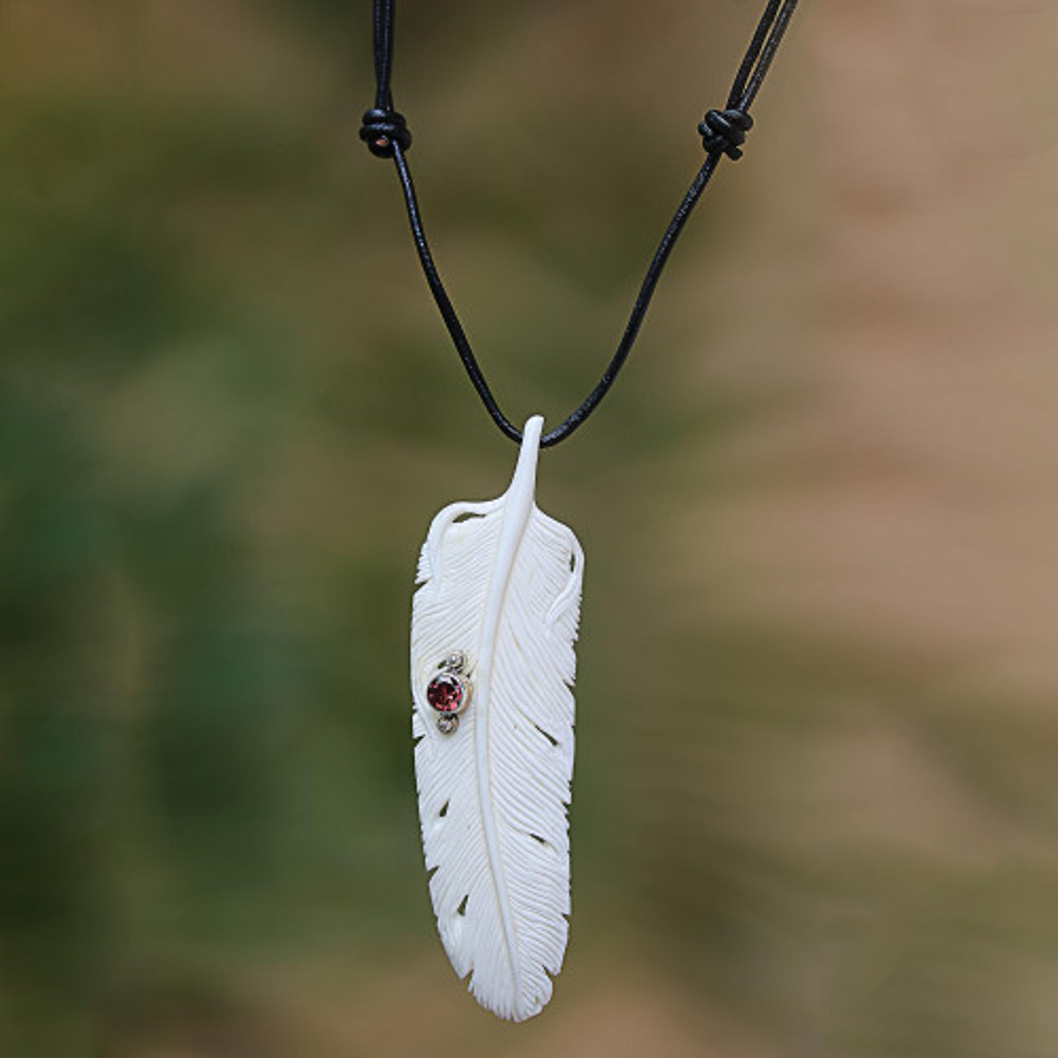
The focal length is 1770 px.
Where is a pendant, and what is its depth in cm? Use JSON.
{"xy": [496, 735], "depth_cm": 22.1}
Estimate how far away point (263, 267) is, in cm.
29.1
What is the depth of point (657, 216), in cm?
27.9
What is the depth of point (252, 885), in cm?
28.0
